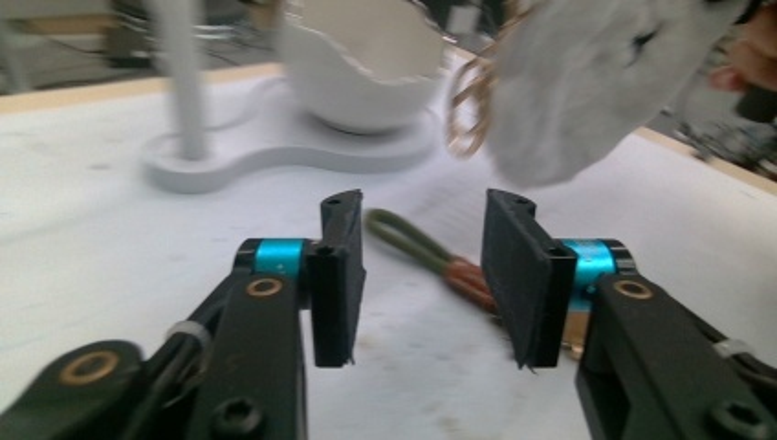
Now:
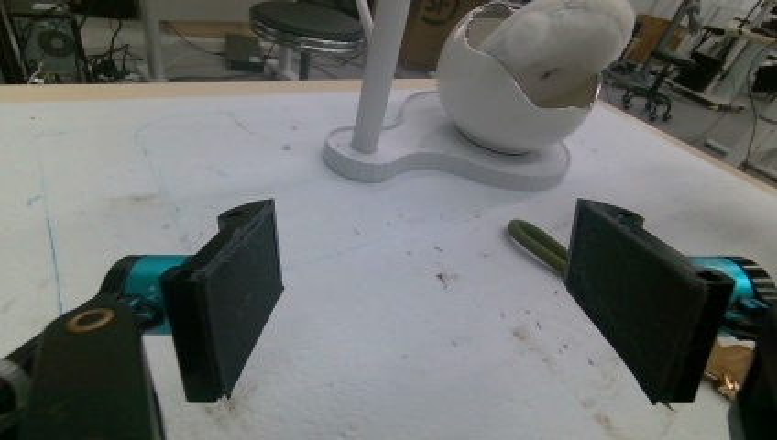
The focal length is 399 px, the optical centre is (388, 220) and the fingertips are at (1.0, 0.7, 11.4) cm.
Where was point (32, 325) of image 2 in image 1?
out of view
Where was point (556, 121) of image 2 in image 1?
[406, 95]
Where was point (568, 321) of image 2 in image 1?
[421, 316]
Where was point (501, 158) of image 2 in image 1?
[361, 141]
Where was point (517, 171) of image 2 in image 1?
[377, 153]
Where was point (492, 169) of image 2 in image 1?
[348, 155]
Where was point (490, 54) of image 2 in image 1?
[320, 30]
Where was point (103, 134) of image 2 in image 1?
out of view
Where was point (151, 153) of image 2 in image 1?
out of view
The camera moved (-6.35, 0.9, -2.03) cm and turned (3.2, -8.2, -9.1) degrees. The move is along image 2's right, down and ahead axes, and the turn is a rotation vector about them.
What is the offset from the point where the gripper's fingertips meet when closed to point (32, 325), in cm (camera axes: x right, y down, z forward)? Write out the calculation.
In image 1: out of view, so can't triangulate
Estimated depth ≈ 15.4 cm
Right of the camera ≈ -13.9 cm
Down from the camera ≈ 4.1 cm
From the fingertips = (right, down, depth) - fingertips = (-13.9, 4.1, 15.4) - (1.0, 0.7, 11.4) = (-14.9, 3.4, 4.0) cm
Would closing now pinch that exact spot? no
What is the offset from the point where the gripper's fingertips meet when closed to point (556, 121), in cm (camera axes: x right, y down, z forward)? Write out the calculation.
In image 1: (406, 95)
Lens distortion: small
With the camera's turn undone = (406, 95) rotated by (-3.2, 8.2, 9.1) degrees = (481, 126)
Shift in x = 481 - 556 = -75 px
Pixels from centre = 481 - 388 = 93 px
Depth = (focal length * move right - pixels from centre * move ahead) / shift = (399 * (-6.35) - 93 * (-2.03)) / (-75) = (-2533.65 - (-188.79)) / (-75) = -2344.86 / (-75) = 31.3 cm
Right of the camera = (x - centre x) * depth / focal length = (556 - 388) * 31.3 / 399 = 13.2 cm
Down from the camera = (y - centre y) * depth / focal length = (121 - 220) * 31.3 / 399 = -7.8 cm
From the fingertips = (right, down, depth) - fingertips = (13.2, -7.8, 31.3) - (1.0, 0.7, 11.4) = (12.2, -8.5, 19.9) cm
Would closing now pinch that exact spot? no
